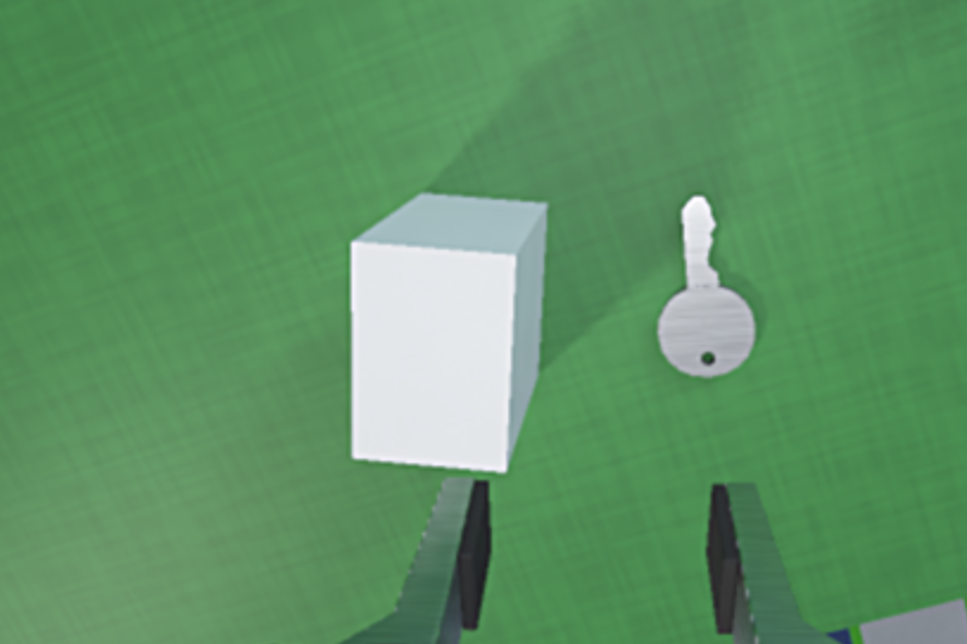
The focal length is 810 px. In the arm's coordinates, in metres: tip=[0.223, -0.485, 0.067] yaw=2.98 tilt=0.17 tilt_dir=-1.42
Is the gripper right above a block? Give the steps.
Block: pixel (447, 331)
Where the gripper would land: (618, 344)
Error right in the picture: about -0.034 m
Error up in the picture: about 0.023 m
Picture right, in the arm's axes = (cos(yaw), sin(yaw)) = (cos(2.98), sin(2.98)) = (-0.987, 0.161)
Picture up, in the arm's axes = (-sin(yaw), cos(yaw)) = (-0.161, -0.987)
Move = error right * picture right + error up * picture up = -0.034 * (-0.987, 0.161) + 0.023 * (-0.161, -0.987) = (0.030, -0.028) m
Goal = tip + move = (0.223, -0.485) + (0.030, -0.028) = (0.253, -0.513) m
Distance to move = sqrt(0.030^2 + (-0.028)^2) = 0.041 m
Lined up (within 0.02 m)? 0.041 >= 0.02, so no
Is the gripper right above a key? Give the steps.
Key: pixel (704, 307)
Where the gripper would land: (618, 344)
Error right in the picture: about 0.023 m
Error up in the picture: about 0.013 m
Picture right, in the arm's axes = (cos(yaw), sin(yaw)) = (cos(2.98), sin(2.98)) = (-0.987, 0.161)
Picture up, in the arm's axes = (-sin(yaw), cos(yaw)) = (-0.161, -0.987)
Move = error right * picture right + error up * picture up = 0.023 * (-0.987, 0.161) + 0.013 * (-0.161, -0.987) = (-0.025, -0.009) m
Goal = tip + move = (0.223, -0.485) + (-0.025, -0.009) = (0.198, -0.494) m
Distance to move = sqrt((-0.025)^2 + (-0.009)^2) = 0.027 m
Lined up (within 0.02 m)? 0.027 >= 0.02, so no
